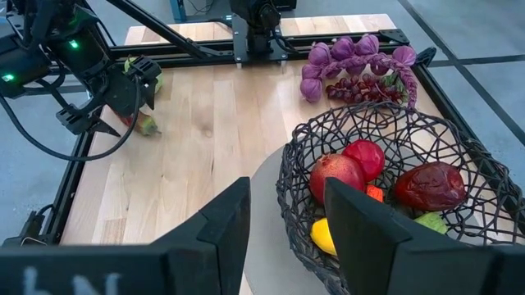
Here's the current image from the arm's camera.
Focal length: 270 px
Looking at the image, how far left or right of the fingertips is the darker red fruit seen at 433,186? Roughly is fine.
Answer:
9in right
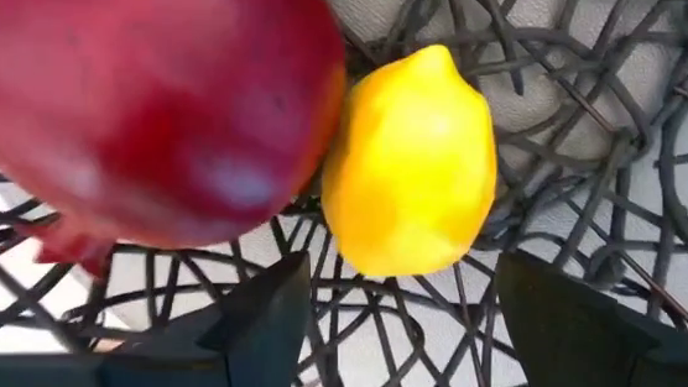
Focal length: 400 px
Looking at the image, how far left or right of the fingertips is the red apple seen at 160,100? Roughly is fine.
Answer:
2in left
